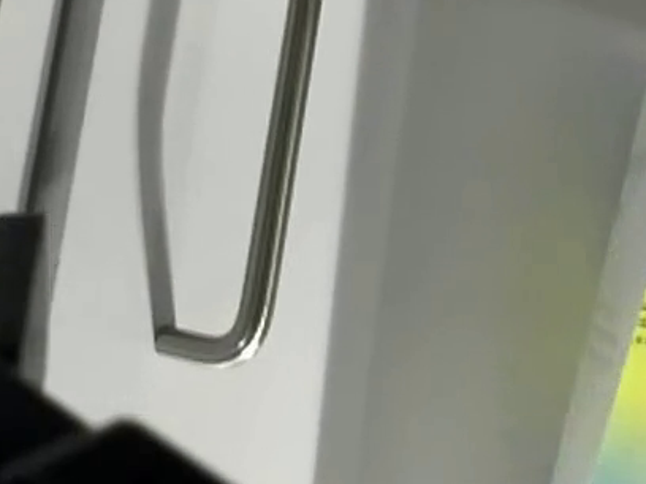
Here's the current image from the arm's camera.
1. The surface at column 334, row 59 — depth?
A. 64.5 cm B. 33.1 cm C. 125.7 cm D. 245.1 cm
B.
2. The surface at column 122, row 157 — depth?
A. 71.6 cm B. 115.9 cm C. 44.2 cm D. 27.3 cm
D.
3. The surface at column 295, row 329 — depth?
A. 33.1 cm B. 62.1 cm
A.
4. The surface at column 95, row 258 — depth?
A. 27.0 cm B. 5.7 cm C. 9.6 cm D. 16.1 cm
A.
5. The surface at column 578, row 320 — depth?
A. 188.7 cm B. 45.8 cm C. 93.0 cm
B.
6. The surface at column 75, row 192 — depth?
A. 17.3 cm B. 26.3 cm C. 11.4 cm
B.
